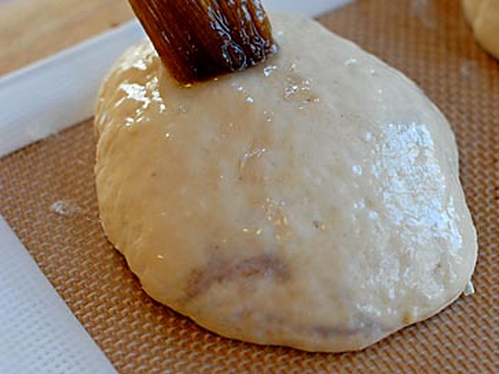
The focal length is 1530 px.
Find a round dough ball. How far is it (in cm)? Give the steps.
Pixel: (286, 194)
Edges: (99, 139), (473, 246)
Size in the image = √((473 - 99)² + (246 - 139)²) = 389 px
Real size ≈ 9.2 cm
Distance from the camera = focal length × real size / size in the image = 1530 × 9.2 / 389 = 36.2 cm
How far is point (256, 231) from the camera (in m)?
0.35
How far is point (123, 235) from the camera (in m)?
0.37
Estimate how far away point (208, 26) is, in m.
0.36
